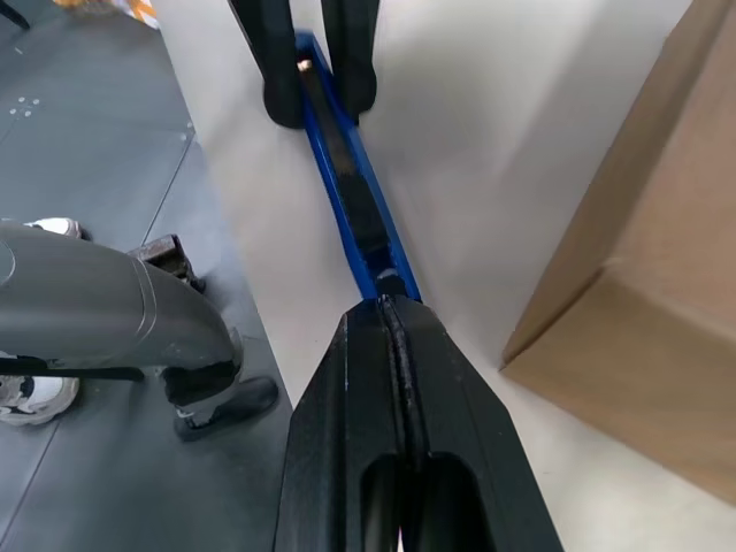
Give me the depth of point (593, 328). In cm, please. Maybe 7.2 centimetres.
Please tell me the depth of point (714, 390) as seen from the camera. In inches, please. 2.6 inches, roughly.
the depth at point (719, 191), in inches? I'd estimate 2.7 inches.
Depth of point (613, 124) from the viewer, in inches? About 5.6 inches.
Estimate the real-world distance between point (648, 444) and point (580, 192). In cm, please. Somewhere around 7.0 centimetres.
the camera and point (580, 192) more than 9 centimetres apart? yes
